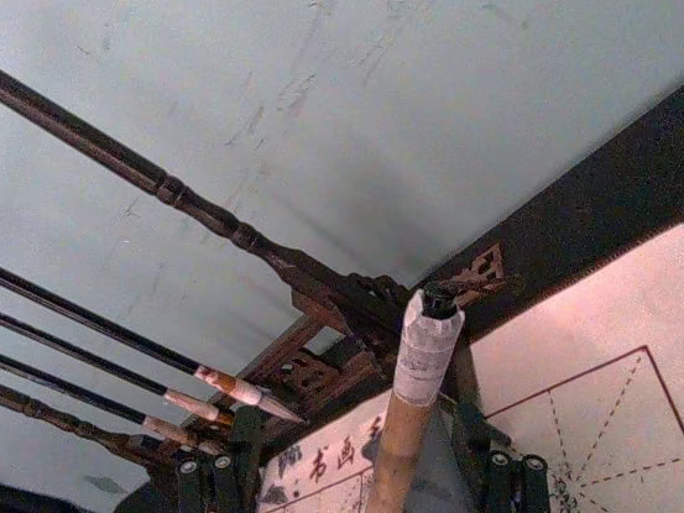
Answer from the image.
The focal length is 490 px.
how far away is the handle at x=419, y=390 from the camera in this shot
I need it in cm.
13.4 cm
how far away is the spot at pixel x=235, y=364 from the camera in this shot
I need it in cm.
51.8 cm
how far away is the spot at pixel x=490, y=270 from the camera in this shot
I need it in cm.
32.6 cm
